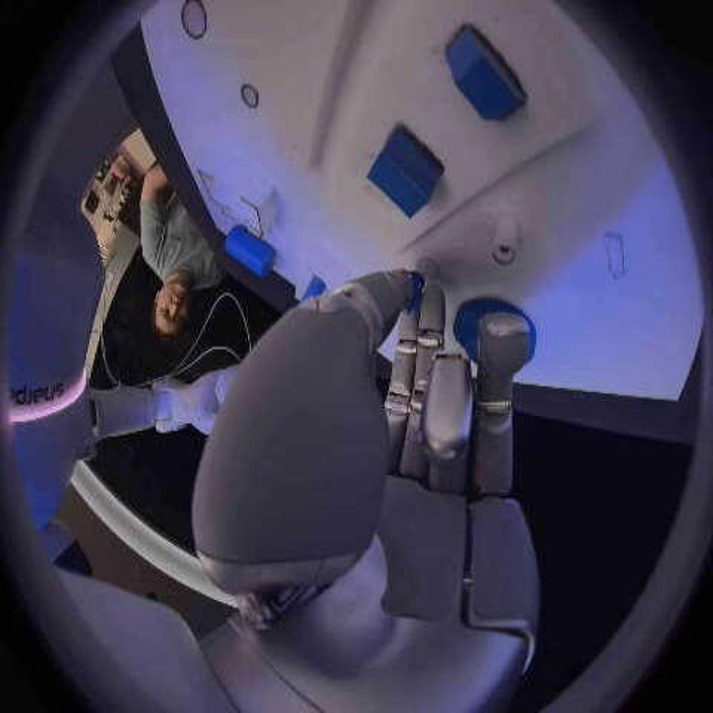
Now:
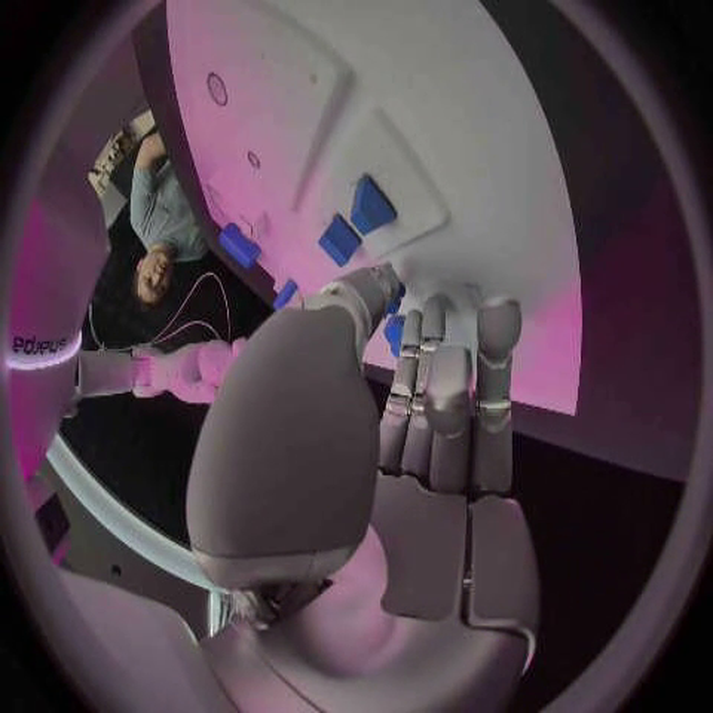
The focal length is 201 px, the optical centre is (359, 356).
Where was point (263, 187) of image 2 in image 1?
[268, 140]
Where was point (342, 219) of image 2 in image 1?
[408, 133]
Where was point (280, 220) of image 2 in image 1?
[295, 191]
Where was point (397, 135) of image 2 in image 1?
out of view
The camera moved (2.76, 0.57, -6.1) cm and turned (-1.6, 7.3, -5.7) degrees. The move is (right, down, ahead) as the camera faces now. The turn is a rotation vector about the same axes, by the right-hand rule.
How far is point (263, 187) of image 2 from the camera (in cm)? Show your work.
Same point in image 1: (268, 140)
Lens distortion: too large to triangulate
Depth by eye ≈ 13.4 cm
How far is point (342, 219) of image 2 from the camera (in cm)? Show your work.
Same point in image 1: (408, 133)
Lens distortion: too large to triangulate
Depth by eye ≈ 11.5 cm
